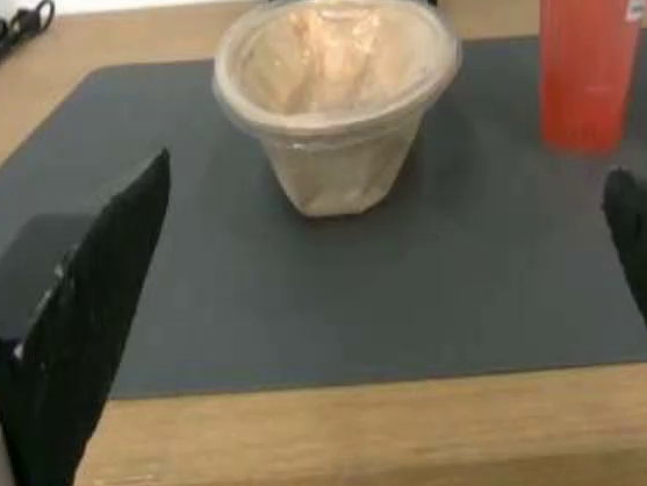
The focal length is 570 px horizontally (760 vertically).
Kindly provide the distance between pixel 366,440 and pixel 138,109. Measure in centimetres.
Straight-line distance, pixel 366,440 to pixel 138,109: 35.3 centimetres.
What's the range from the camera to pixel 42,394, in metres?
From where the picture was taken, pixel 42,394 is about 0.084 metres away.
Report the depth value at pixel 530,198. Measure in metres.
From the lens, pixel 530,198 is about 0.340 metres away.
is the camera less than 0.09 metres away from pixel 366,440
No.
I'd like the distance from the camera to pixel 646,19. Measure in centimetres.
From the viewpoint of this photo, pixel 646,19 is 58.3 centimetres away.
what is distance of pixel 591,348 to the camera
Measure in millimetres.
From where the picture was taken, pixel 591,348 is about 248 millimetres away.
